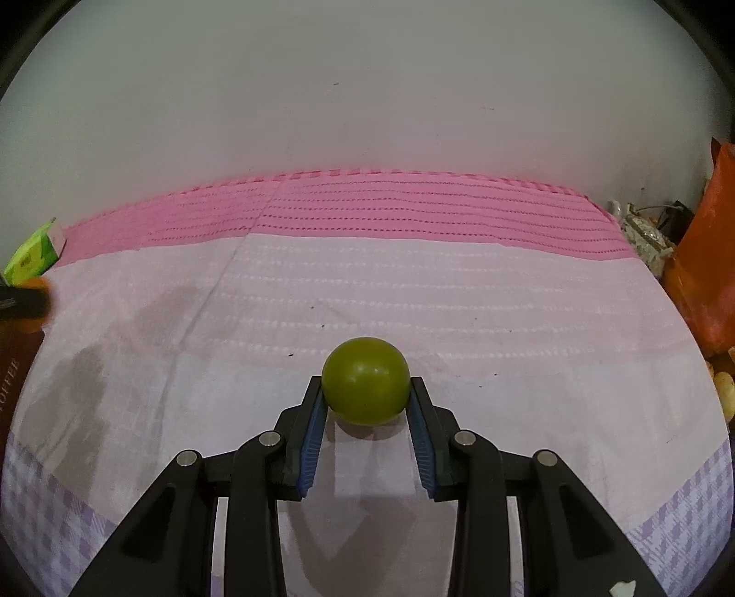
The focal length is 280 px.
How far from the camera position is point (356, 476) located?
0.357ft

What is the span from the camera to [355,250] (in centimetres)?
21.9

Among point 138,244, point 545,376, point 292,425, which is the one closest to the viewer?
point 292,425

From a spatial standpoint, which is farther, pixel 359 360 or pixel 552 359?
pixel 552 359

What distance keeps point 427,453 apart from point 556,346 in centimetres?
13.7

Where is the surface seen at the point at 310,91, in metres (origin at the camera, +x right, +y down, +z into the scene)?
(-0.066, -0.261, 0.255)

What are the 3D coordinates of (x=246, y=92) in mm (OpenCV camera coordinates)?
(-147, -269, 247)

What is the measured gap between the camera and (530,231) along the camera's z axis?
0.828 feet

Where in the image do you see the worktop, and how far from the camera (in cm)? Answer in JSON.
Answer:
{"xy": [413, 312], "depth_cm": 17.5}

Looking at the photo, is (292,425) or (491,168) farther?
(491,168)

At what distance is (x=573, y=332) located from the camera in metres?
0.165

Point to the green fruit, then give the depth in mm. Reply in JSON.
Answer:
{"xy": [365, 380], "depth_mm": 100}

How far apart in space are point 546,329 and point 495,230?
12.1 centimetres

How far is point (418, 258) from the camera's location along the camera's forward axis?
21.3 cm

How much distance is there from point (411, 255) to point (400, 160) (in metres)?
0.184

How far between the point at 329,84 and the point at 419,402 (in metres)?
0.341

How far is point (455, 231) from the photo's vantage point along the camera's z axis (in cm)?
24.3

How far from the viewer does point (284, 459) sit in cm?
7.1

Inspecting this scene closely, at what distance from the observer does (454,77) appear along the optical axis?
23.8 centimetres
